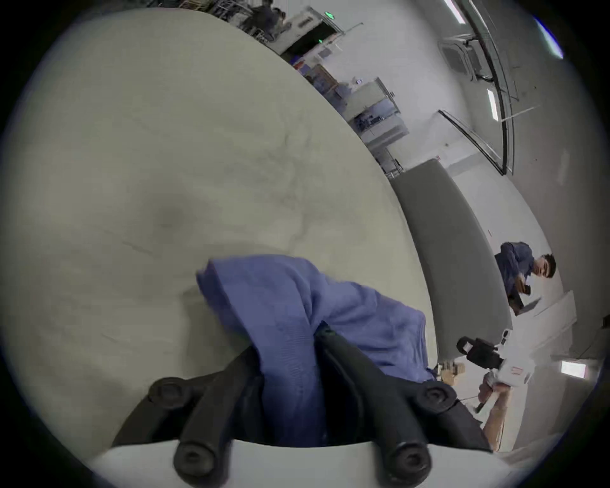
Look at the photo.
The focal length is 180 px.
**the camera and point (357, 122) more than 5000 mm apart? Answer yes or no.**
yes

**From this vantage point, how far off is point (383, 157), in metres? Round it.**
~6.78 m

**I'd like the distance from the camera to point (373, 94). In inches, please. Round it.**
~191 in

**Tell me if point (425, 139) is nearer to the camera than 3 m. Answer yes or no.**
no

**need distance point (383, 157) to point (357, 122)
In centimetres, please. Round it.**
~190 cm

